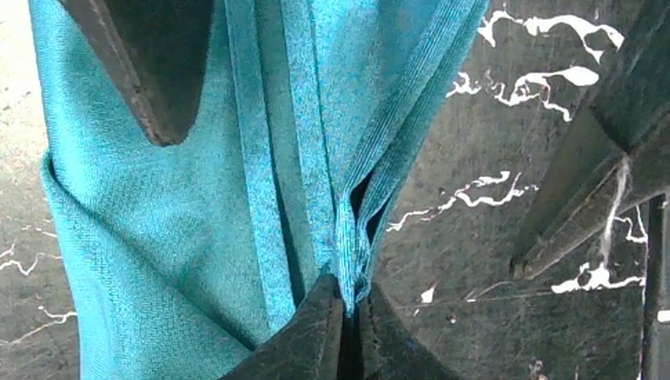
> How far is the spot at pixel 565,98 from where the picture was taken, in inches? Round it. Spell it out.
nine inches
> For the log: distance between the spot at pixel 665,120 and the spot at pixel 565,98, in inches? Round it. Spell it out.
six inches
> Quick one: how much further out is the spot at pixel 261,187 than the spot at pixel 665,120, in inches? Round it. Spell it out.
four inches
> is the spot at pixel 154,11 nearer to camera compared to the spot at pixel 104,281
yes
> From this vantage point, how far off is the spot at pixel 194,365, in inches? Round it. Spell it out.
seven inches
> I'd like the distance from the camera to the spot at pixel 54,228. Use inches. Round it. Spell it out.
seven inches
